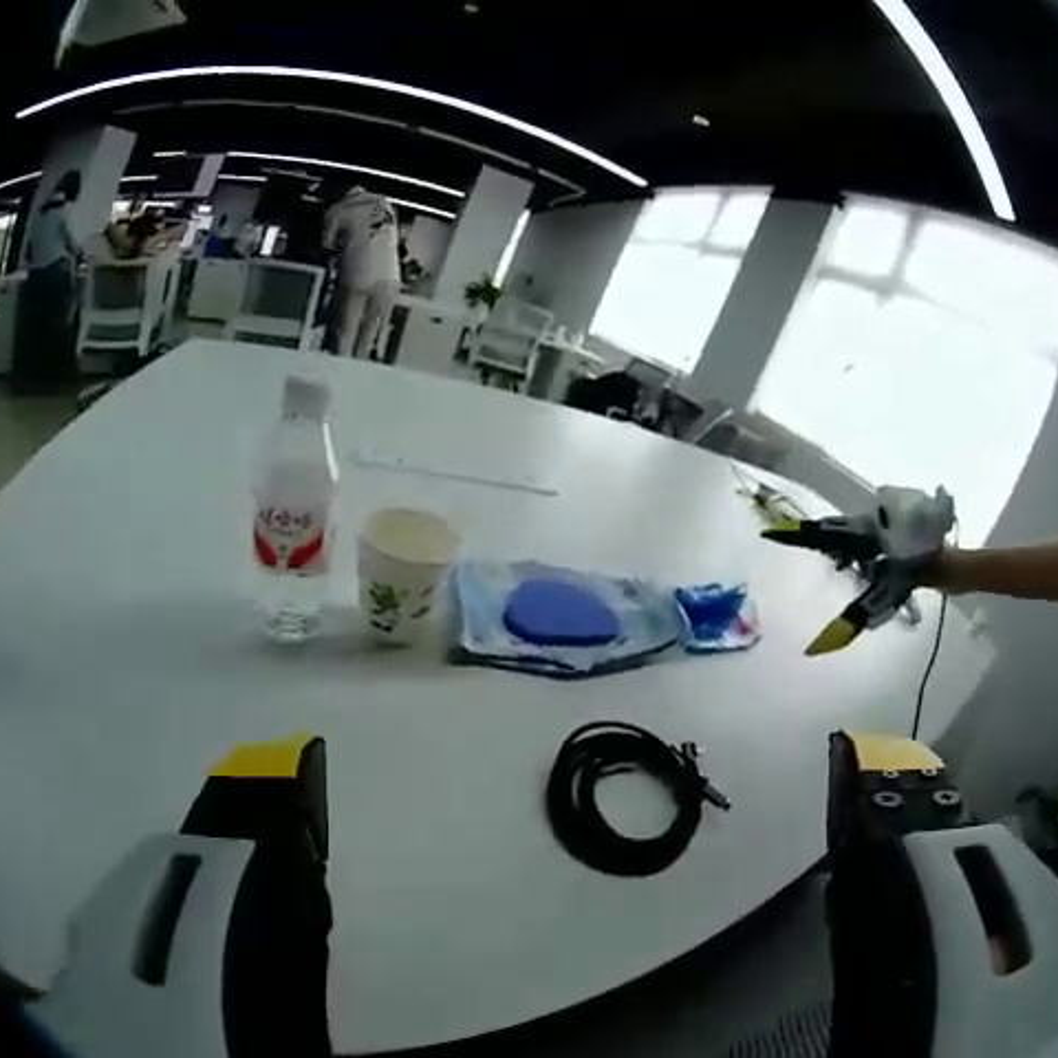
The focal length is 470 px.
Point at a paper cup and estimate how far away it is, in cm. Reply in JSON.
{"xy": [404, 574], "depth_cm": 28.3}
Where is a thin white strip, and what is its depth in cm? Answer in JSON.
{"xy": [463, 470], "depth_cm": 63.0}
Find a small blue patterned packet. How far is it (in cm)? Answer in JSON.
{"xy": [717, 618], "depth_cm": 49.8}
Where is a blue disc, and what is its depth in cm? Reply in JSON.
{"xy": [563, 613], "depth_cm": 40.6}
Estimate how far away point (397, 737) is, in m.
0.253
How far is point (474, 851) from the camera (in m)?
0.206
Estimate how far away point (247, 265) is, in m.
1.523
